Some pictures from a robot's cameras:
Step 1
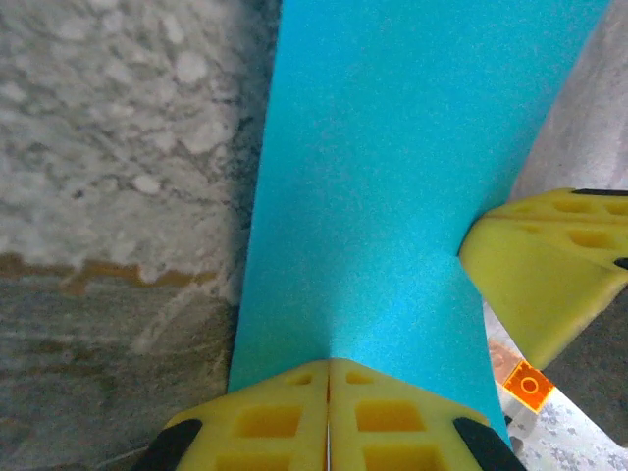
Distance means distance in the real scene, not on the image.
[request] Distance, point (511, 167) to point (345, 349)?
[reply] 0.070 m
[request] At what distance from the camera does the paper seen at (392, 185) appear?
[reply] 0.075 m
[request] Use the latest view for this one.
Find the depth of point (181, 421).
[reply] 0.063 m
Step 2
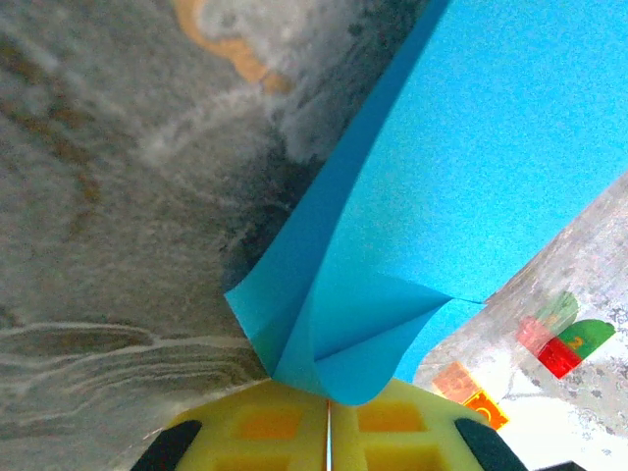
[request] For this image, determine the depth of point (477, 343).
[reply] 0.183 m
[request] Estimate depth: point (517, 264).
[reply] 0.111 m
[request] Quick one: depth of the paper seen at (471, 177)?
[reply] 0.064 m
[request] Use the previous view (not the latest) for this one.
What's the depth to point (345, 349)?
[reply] 0.094 m
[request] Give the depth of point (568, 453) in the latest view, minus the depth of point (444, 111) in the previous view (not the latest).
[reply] 0.527 m
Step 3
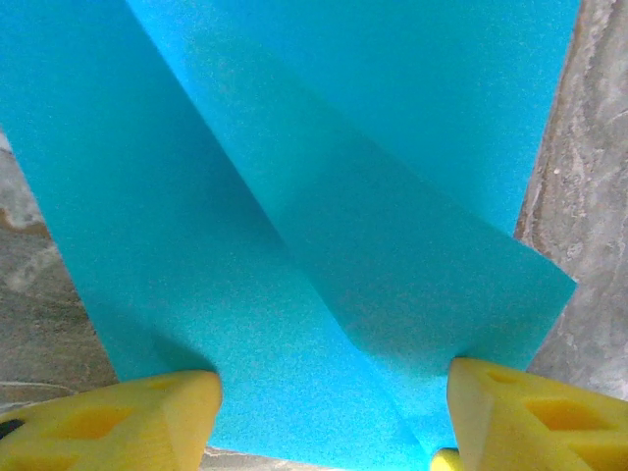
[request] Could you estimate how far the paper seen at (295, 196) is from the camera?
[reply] 0.071 m
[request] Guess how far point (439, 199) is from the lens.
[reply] 0.084 m
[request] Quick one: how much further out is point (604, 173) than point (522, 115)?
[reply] 0.022 m
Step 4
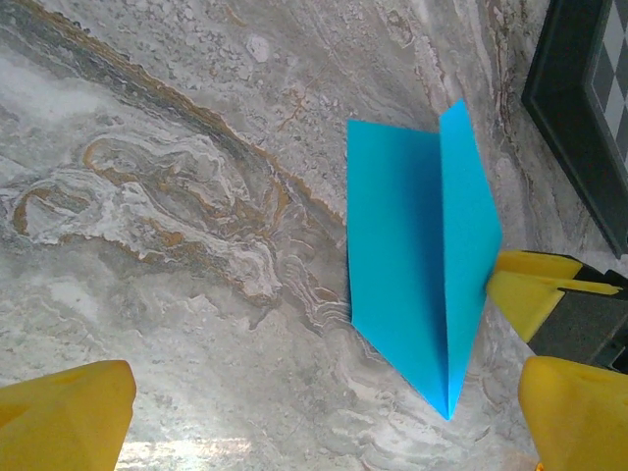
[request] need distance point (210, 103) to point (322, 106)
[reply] 0.056 m
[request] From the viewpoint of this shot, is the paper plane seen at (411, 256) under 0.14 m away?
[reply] No
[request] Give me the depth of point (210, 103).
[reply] 0.146 m
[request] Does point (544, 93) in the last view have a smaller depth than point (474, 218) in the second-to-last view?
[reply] No
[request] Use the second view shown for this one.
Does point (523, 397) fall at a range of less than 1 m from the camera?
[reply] Yes
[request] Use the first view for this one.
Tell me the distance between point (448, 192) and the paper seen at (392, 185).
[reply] 0.024 m
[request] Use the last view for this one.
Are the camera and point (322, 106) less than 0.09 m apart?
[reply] No
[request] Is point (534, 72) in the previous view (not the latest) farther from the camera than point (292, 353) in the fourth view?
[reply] No
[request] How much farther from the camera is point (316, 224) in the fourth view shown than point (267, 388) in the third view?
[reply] 0.090 m
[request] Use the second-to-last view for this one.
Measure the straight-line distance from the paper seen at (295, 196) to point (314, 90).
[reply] 0.019 m
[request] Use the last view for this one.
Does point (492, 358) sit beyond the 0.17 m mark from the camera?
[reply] Yes
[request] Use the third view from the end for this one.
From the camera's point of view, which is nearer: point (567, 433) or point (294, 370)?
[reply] Point (294, 370)
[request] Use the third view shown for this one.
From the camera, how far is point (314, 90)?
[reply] 0.064 m
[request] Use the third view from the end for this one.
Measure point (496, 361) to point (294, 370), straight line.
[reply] 0.249 m
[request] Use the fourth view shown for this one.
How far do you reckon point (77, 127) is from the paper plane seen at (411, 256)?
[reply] 0.169 m
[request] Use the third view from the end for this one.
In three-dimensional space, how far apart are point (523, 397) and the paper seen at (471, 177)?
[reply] 0.726 m
